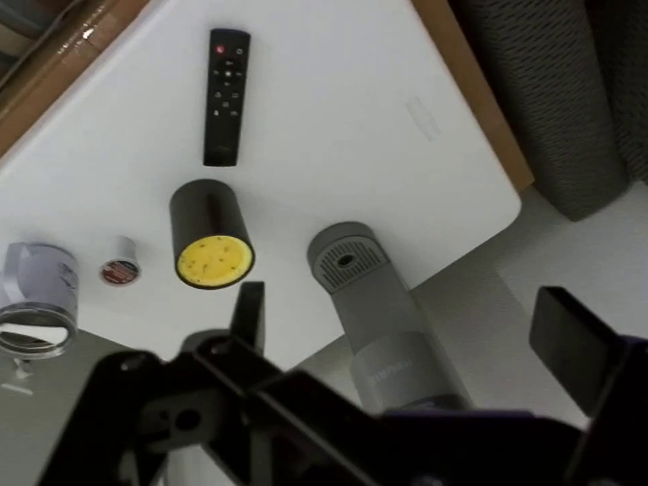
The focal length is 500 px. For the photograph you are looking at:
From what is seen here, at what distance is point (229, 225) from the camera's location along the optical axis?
548 mm

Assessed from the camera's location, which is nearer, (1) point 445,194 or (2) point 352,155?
(2) point 352,155

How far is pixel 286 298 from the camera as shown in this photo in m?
0.79

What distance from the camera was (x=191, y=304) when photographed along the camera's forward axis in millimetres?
739

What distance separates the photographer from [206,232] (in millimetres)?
528

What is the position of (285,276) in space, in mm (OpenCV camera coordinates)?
(-59, 51, 755)

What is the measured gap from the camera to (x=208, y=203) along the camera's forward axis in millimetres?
561

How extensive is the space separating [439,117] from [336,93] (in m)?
0.15

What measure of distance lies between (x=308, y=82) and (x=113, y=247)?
0.31 metres

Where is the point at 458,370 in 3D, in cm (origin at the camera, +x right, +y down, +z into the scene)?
(26.7, 25.3, 99.1)

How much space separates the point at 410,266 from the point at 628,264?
0.42 meters

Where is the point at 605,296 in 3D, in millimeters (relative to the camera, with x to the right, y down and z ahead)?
(512, 98, 916)

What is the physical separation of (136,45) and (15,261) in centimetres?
26.6

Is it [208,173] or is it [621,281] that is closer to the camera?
[208,173]

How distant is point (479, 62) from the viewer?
674mm

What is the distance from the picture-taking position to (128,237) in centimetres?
61.5

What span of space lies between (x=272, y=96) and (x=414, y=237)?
343mm

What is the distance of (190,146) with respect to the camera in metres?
0.55

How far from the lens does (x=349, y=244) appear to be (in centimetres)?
70.2

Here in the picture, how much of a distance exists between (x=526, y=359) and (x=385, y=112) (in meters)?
0.59

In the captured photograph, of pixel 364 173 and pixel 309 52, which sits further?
pixel 364 173

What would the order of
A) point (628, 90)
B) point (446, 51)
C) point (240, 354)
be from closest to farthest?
point (240, 354) → point (446, 51) → point (628, 90)

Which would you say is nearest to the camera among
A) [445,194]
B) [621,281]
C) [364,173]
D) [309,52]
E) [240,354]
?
[240,354]
